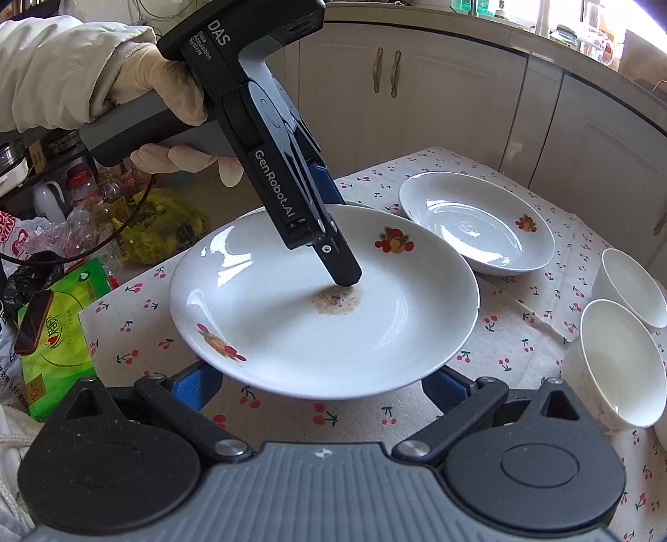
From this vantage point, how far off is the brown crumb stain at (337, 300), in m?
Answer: 0.175 m
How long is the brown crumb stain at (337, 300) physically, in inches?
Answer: 1.1 in
